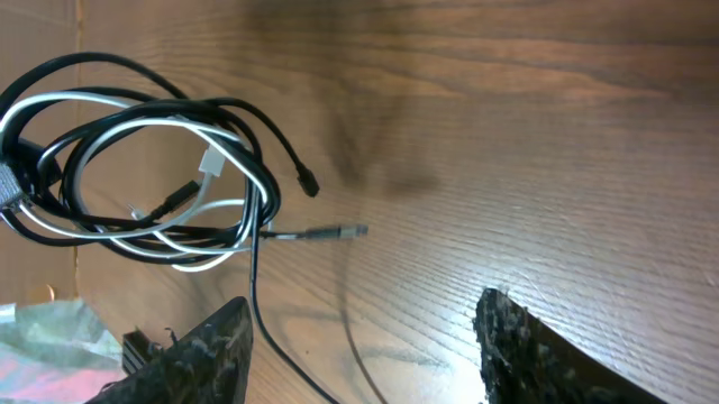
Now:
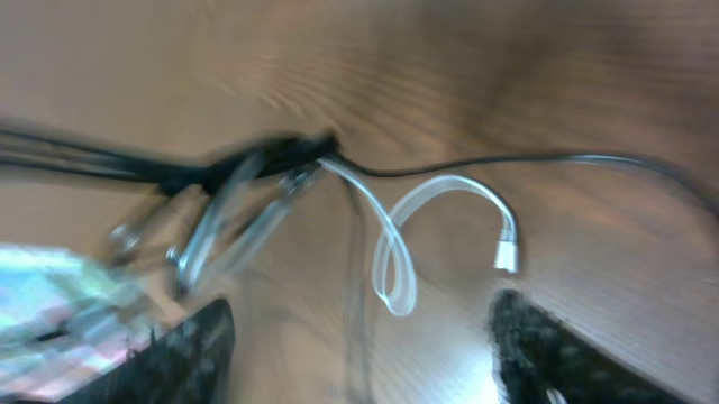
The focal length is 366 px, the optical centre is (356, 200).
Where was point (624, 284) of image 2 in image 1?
[444, 134]
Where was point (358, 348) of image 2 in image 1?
[287, 269]
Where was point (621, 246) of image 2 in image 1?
[437, 107]
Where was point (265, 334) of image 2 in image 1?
[213, 297]
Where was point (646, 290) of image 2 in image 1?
[457, 132]
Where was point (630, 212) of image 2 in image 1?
[437, 80]
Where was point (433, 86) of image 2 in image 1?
[289, 30]
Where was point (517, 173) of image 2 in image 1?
[362, 79]
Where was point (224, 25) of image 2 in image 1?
[99, 29]
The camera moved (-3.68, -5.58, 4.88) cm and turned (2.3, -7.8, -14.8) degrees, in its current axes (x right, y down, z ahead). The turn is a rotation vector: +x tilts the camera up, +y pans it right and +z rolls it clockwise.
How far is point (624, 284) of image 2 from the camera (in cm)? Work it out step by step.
In image 1: (444, 134)
Lens distortion: small
Without the rotation = (444, 134) rotated by (-2.3, 7.8, 14.8) degrees = (511, 178)
Parallax in x = 511 − 624 = -113 px
Pixels from centre = 511 − 356 = 155 px
Depth = (focal length × move right − pixels from centre × move ahead) / parallax = (366 × (-3.68) − 155 × 4.88) / (-113) = (-1346.88 − 756.4) / (-113) = -2103.28 / (-113) = 18.6 cm
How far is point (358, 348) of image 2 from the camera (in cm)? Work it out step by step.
In image 1: (287, 269)
Lens distortion: small
Without the rotation = (287, 269) rotated by (-2.3, 7.8, 14.8) degrees = (320, 269)
Parallax in y = 269 − 348 = -79 px
Pixels from centre = 269 − 200 = 69 px
Depth = (focal length × move down − pixels from centre × move ahead) / parallax = (366 × (-5.58) − 69 × 4.88) / (-79) = (-2042.28 − 336.72) / (-79) = -2379 / (-79) = 30.1 cm
